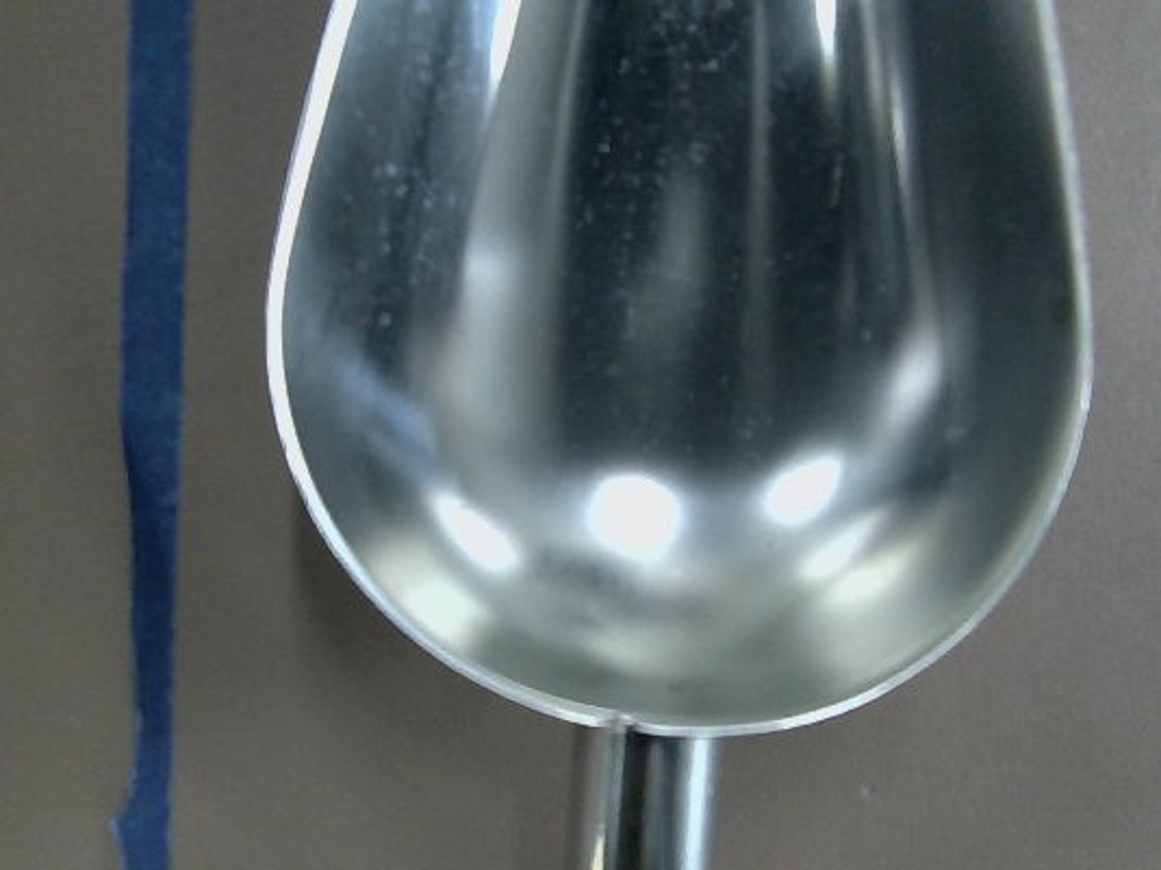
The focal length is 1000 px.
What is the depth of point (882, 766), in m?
0.171
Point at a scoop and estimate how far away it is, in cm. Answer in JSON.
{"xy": [678, 324], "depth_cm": 14.9}
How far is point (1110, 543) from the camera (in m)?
0.167
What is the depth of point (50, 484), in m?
0.162
